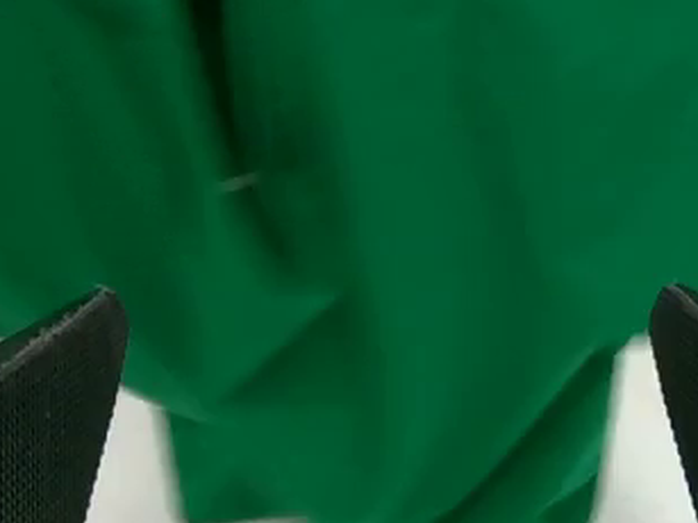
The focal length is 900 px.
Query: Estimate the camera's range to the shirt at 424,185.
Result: About 0.286 meters.
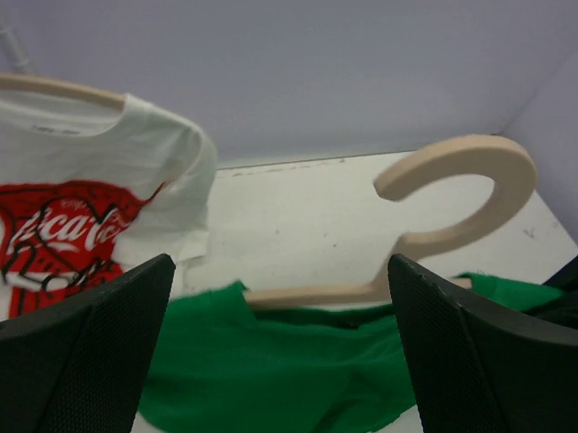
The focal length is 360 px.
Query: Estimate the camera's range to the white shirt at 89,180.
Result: About 0.474 meters.
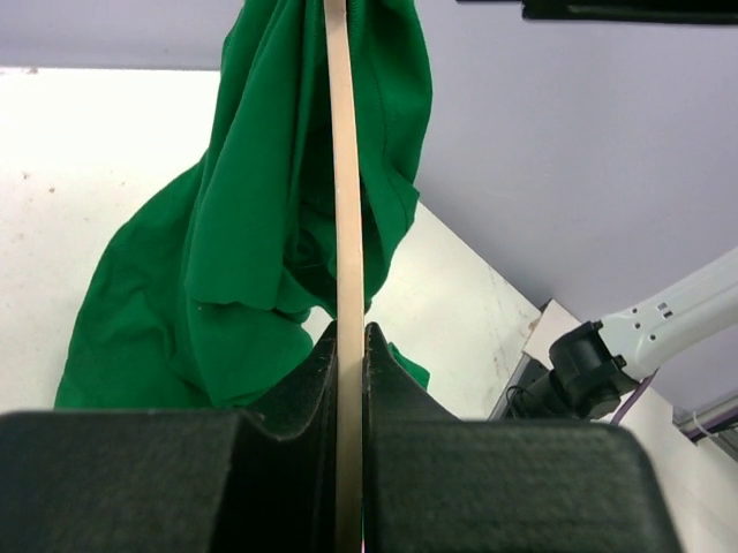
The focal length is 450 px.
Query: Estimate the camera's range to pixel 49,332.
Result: About 0.361 meters.
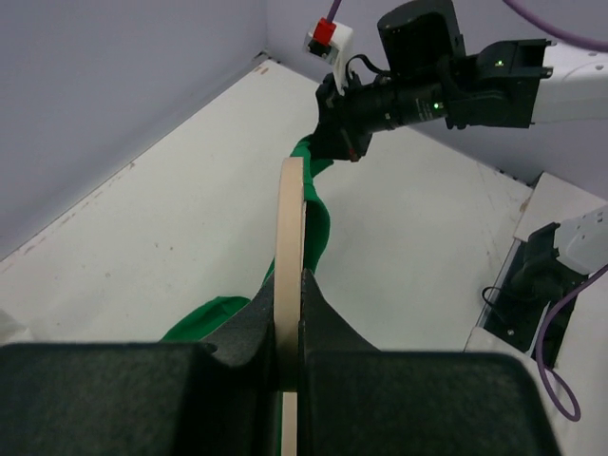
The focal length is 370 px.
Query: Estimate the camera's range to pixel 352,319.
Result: About 0.595 meters.
